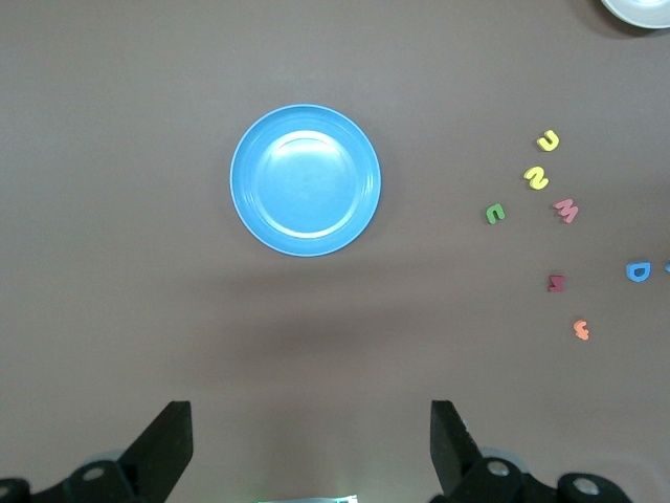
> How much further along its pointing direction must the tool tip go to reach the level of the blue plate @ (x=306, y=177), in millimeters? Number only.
396
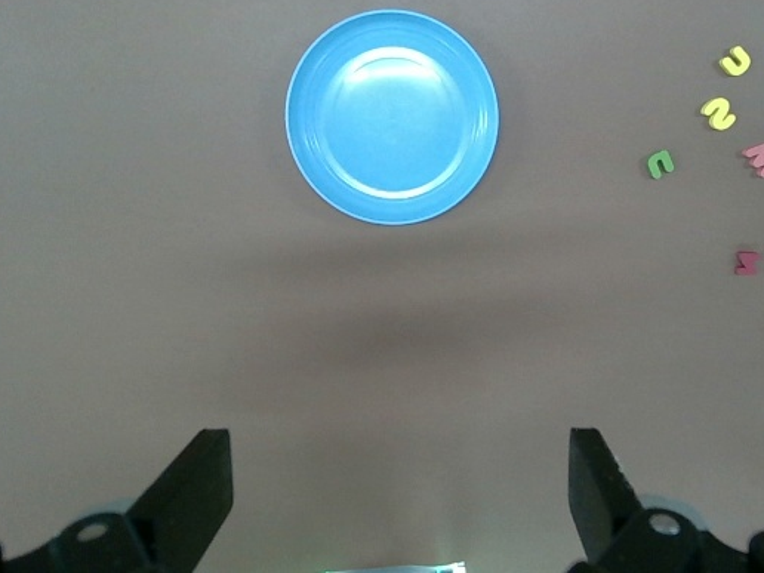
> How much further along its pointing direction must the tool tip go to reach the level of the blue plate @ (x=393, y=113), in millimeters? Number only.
396
